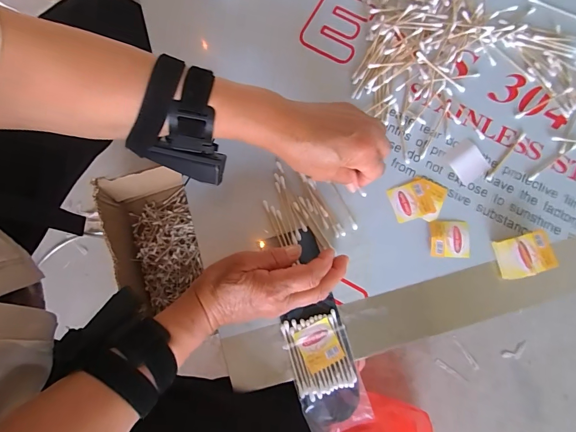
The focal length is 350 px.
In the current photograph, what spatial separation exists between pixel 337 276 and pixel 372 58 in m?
0.26

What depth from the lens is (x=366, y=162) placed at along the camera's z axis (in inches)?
12.37

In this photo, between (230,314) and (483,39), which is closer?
(230,314)

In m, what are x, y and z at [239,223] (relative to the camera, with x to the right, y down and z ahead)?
(-0.053, 0.008, 0.386)

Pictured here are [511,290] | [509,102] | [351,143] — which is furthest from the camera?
[509,102]

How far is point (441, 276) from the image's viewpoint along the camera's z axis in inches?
14.83

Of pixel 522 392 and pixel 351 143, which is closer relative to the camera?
pixel 351 143

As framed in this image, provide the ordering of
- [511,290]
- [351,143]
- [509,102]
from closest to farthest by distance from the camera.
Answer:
[351,143] < [511,290] < [509,102]

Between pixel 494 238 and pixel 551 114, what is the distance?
0.17 metres

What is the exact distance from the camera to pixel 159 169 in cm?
73.3

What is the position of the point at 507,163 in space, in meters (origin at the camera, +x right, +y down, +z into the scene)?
(0.250, -0.059, 0.400)

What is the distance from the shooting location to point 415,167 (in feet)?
1.31

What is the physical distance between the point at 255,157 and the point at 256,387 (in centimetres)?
24.3

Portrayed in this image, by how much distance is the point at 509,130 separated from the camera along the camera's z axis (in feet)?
1.34

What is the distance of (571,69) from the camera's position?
0.41 metres

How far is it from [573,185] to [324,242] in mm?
288

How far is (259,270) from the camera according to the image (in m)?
0.32

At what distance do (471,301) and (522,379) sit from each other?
0.58 metres

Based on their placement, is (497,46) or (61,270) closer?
(497,46)

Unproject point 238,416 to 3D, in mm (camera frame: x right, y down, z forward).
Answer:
(-47, 191, 335)

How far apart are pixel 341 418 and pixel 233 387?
0.367ft

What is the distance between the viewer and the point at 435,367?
0.79 meters

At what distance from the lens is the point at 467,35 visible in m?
0.42
